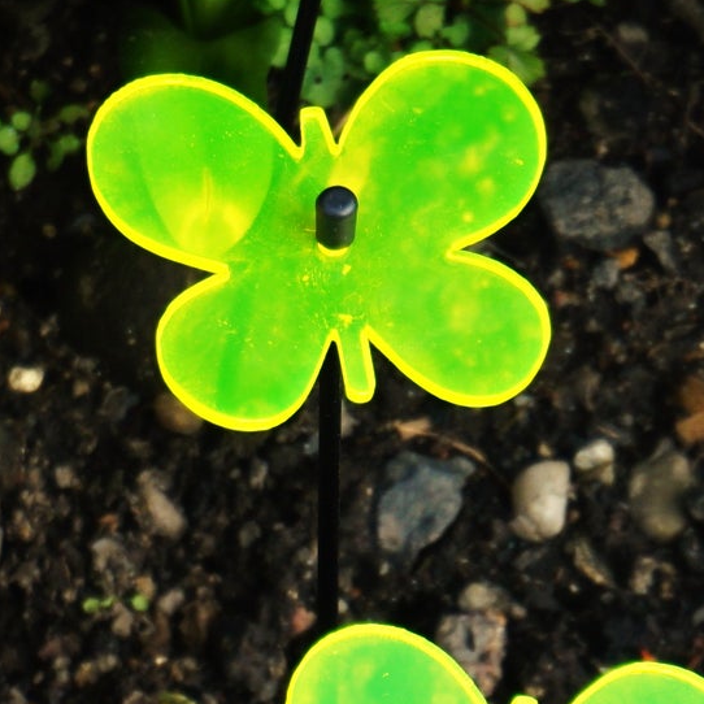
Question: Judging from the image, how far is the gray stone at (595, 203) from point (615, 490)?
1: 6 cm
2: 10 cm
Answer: 1

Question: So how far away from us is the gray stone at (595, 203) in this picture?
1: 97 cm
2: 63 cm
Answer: 2

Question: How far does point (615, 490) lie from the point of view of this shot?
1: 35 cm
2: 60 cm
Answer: 2

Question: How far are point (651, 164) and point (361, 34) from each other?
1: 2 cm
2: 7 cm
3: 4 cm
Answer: 2

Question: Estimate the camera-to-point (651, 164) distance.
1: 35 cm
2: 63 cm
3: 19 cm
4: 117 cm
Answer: 2

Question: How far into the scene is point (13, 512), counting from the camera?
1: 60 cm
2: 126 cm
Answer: 1

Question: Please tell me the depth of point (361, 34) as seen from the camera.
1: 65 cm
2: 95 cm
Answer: 1

